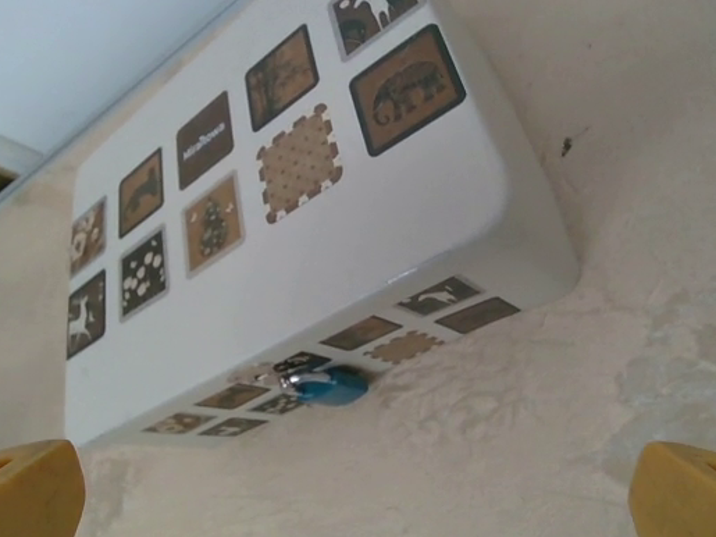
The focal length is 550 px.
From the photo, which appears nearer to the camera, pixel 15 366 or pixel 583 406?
pixel 583 406

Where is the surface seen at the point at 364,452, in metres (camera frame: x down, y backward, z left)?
(0.088, -0.260, -0.003)

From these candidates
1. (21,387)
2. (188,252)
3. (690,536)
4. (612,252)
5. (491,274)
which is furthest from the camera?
(21,387)

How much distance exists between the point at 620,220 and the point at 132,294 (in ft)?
0.72

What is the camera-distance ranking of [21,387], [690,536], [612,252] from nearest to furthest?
[690,536] < [612,252] < [21,387]

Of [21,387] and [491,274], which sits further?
[21,387]

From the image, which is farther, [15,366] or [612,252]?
[15,366]

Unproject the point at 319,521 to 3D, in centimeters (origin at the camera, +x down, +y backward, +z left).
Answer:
(12.3, -26.5, 1.9)

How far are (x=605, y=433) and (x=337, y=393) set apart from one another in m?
0.11

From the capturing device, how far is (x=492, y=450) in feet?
0.74

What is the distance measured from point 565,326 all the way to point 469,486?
0.08m

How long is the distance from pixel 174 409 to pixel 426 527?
0.393 feet

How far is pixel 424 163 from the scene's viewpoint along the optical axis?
0.590ft

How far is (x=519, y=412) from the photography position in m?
0.22

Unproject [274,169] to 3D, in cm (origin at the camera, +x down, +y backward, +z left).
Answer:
(-4.1, -22.3, 3.4)

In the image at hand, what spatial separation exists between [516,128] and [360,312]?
0.10 meters

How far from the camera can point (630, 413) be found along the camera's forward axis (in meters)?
0.20

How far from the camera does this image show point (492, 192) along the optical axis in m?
0.16

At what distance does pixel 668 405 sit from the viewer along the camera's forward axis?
193 millimetres

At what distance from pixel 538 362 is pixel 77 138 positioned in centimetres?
54.3

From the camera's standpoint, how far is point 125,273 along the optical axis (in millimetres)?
272

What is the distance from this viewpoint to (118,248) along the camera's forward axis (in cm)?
28.3

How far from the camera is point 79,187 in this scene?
13.10 inches
